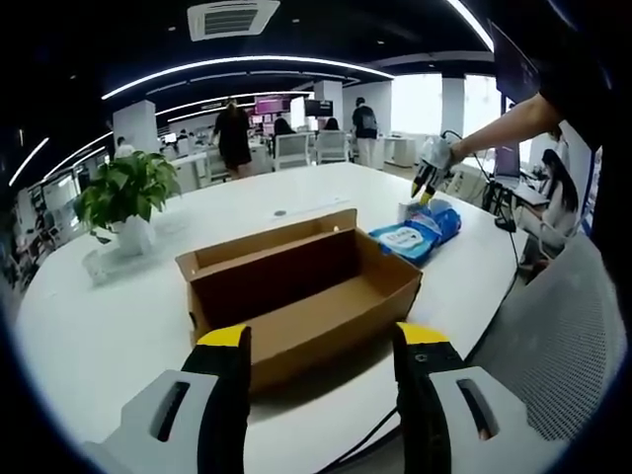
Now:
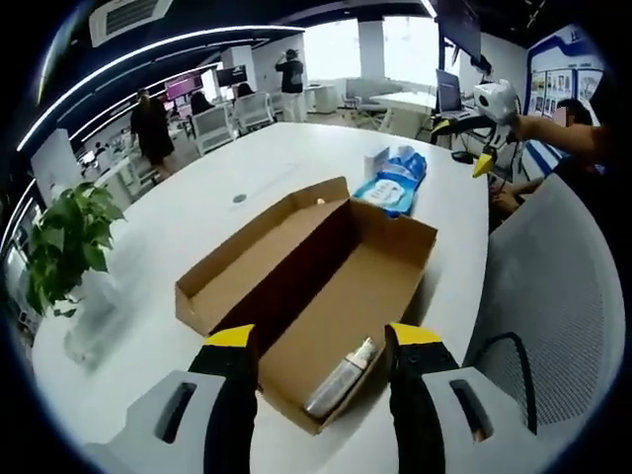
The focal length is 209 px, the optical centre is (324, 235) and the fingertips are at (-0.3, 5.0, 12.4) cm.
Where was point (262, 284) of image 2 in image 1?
[247, 267]
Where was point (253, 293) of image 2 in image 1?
[236, 271]
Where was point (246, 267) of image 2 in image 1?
[250, 257]
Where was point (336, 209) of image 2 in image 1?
[337, 234]
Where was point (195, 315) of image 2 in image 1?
[193, 274]
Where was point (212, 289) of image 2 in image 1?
[218, 265]
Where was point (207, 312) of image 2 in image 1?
[202, 273]
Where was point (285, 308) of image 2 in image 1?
[267, 299]
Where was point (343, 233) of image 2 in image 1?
[344, 260]
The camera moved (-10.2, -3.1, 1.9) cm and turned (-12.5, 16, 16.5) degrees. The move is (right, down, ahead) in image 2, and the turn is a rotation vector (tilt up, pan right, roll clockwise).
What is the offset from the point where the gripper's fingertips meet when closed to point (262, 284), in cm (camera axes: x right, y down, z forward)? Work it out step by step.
Same point in image 1: (247, 267)
Lens distortion: small
With the camera's turn undone = (247, 267) rotated by (12.5, -16, -16.5) degrees = (182, 255)
Shift in x = 182 - 262 = -80 px
Pixels from centre = 182 - 324 = -142 px
Depth = (focal length × move right - pixels from centre × move ahead) / shift = (209 × (-10.2) - (-142) × 1.9) / (-80) = (-2131.8 - (-269.8)) / (-80) = -1862 / (-80) = 23.3 cm
Right of the camera ≈ -7.2 cm
Down from the camera ≈ 5.8 cm
Offset = (right, down, depth) - fingertips = (-7.2, 5.8, 23.3) - (-0.3, 5.0, 12.4) = (-6.9, 0.8, 10.9) cm
Would closing now pinch that exact spot? no
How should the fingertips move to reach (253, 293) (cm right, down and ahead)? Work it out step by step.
Same point in image 1: (236, 271)
Lens distortion: small
With the camera's turn undone = (236, 271) rotated by (12.5, -16, -16.5) degrees = (171, 263)
Shift in x = 171 - 253 = -82 px
Pixels from centre = 171 - 324 = -153 px
Depth = (focal length × move right - pixels from centre × move ahead) / shift = (209 × (-10.2) - (-153) × 1.9) / (-82) = (-2131.8 - (-290.7)) / (-82) = -1841.1 / (-82) = 22.5 cm
Right of the camera ≈ -8.2 cm
Down from the camera ≈ 6.7 cm
Offset = (right, down, depth) - fingertips = (-8.2, 6.7, 22.5) - (-0.3, 5.0, 12.4) = (-7.9, 1.7, 10.1) cm
Would closing now pinch that exact spot? no
